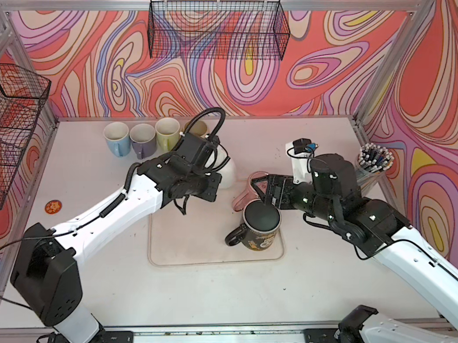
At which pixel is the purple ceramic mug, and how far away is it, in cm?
(143, 141), 106.0 cm
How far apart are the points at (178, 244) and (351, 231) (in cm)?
51.3
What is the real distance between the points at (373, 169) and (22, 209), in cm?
106.7
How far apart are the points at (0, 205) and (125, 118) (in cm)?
61.5
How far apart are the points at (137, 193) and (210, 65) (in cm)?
69.5
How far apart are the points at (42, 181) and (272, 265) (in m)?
0.76
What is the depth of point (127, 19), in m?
0.97
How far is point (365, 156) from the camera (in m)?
0.89
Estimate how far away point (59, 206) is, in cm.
98.5
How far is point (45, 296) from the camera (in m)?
0.43
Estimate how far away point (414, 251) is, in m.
0.47
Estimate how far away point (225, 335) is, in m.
0.78
